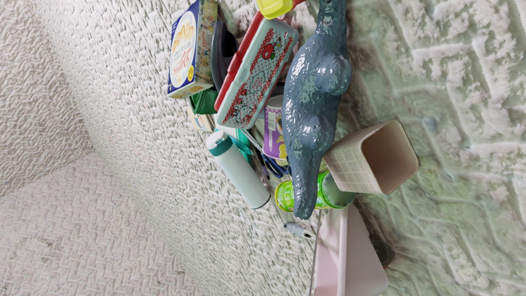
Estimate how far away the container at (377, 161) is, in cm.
59.8
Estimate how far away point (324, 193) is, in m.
0.713
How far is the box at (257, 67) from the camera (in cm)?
64.4
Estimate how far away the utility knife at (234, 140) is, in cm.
97.6
